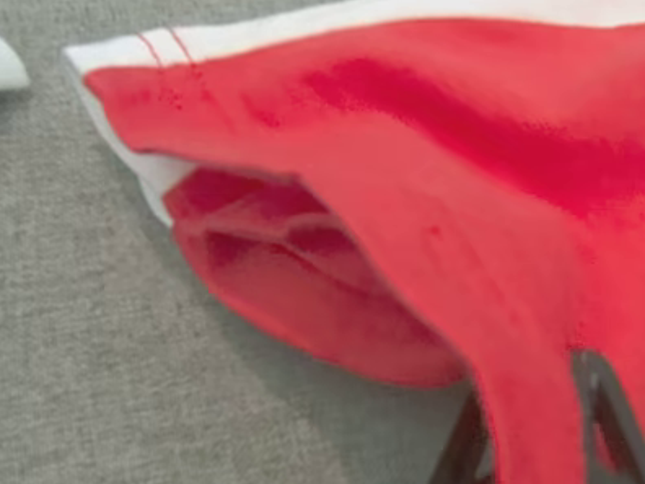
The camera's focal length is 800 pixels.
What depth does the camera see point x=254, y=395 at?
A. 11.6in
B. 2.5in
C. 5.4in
C.
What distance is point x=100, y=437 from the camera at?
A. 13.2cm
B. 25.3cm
A.
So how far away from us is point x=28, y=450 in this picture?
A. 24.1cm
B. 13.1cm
B.
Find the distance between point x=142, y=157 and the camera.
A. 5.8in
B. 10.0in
A.
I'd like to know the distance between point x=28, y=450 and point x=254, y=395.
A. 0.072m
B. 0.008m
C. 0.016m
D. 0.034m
D.
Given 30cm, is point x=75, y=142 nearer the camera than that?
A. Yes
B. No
A.
